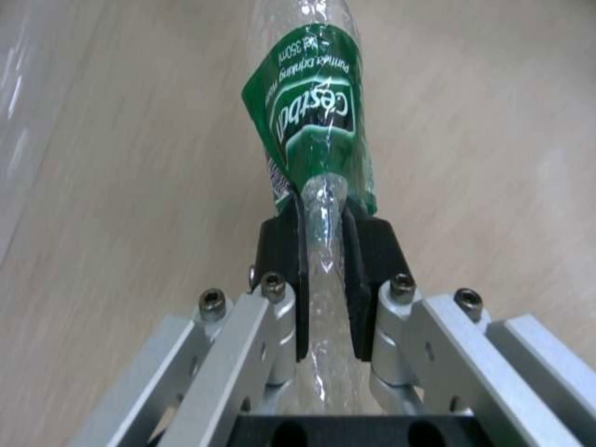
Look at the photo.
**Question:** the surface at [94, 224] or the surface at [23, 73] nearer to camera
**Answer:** the surface at [23, 73]

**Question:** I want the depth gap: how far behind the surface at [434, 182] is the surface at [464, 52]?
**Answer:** 0.060 m

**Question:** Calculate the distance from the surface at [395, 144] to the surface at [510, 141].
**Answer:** 0.106 m

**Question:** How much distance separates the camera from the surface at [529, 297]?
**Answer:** 0.184 m

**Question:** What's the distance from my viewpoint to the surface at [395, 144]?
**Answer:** 0.210 m

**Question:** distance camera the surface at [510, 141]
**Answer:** 0.239 m

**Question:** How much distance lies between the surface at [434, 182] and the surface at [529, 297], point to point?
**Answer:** 0.077 m

